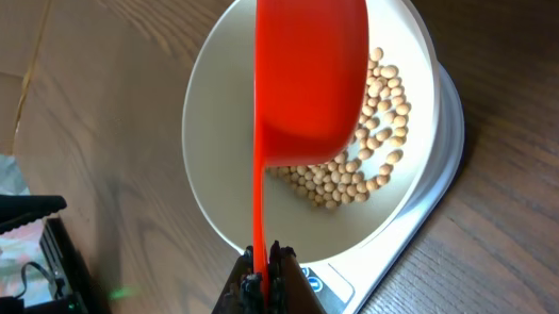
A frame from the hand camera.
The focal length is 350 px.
- the spot at pixel 340,101 distance from viewpoint: 93 mm
- the spot at pixel 157,120 camera depth: 438 mm
- the spot at pixel 136,120/the spot at pixel 295,303 closer to camera: The spot at pixel 295,303
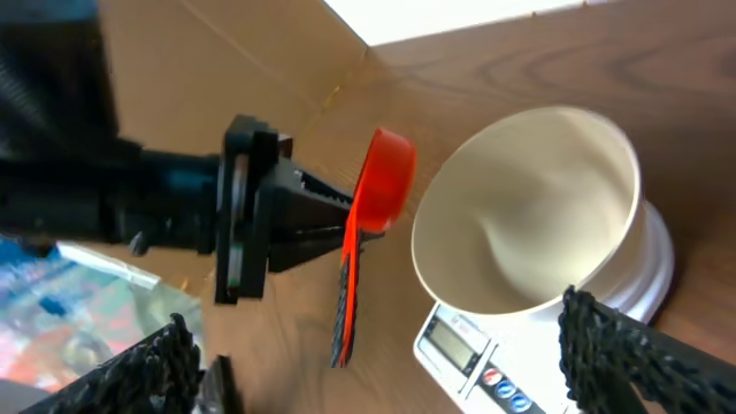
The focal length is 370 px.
- the spot at pixel 428,320 distance from viewpoint: 372 mm
- the spot at pixel 635,181 camera depth: 204 mm
- the spot at pixel 638,61/the spot at pixel 453,275 closer to camera: The spot at pixel 453,275
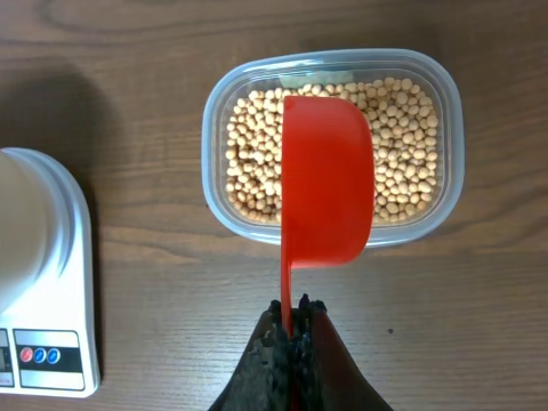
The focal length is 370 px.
- the spot at pixel 507,288 distance from viewpoint: 268 mm
- the spot at pixel 242,155 camera depth: 253 mm
- the spot at pixel 254,348/the spot at pixel 148,129 closer to camera: The spot at pixel 254,348
